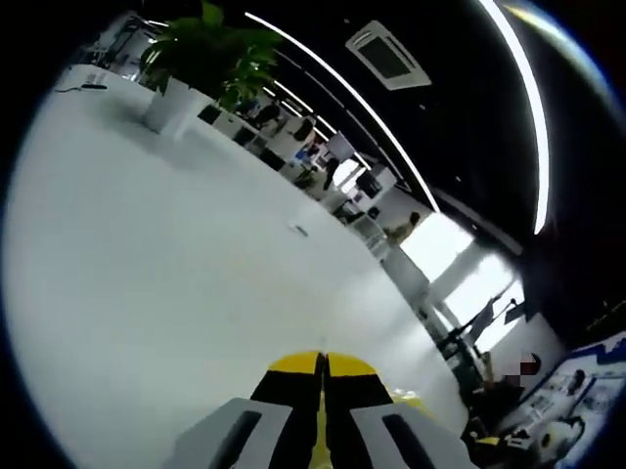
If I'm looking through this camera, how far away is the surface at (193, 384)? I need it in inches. 3.9 in
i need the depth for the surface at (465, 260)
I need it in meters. 4.320 m
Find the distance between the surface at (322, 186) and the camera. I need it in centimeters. 272.4 cm
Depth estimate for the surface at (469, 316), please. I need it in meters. 3.767 m
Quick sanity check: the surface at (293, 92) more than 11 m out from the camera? no
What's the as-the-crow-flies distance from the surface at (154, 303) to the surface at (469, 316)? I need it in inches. 205.7 in
